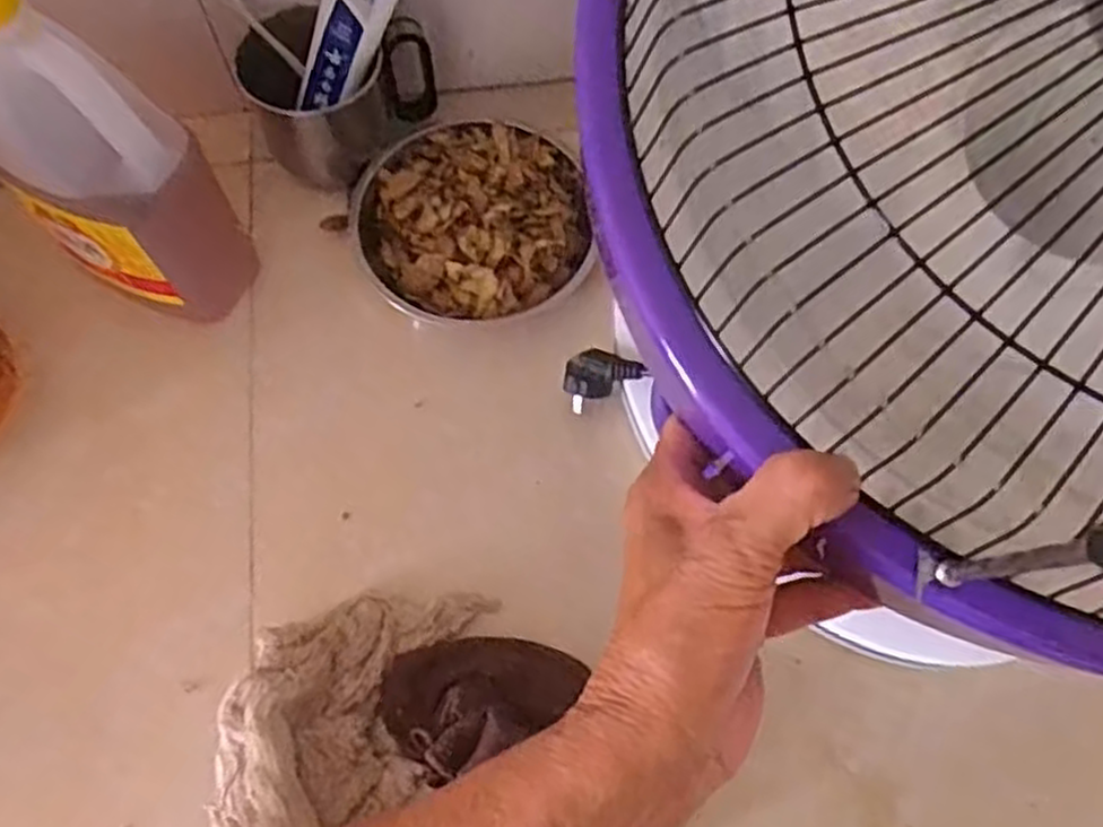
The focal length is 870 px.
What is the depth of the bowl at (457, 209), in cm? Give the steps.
Edge pixels: (348, 225), (591, 225)
Actual size ≈ 18.2 cm
Apparent size = 591 - 348 = 243 px
Depth = focal length × actual size / apparent size = 870 × 18.2 / 243 = 65.2 cm
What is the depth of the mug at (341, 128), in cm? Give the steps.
Edge pixels: (233, 74), (434, 74)
Actual size ≈ 15.1 cm
Apparent size = 434 - 233 = 201 px
Depth = focal length × actual size / apparent size = 870 × 15.1 / 201 = 65.4 cm
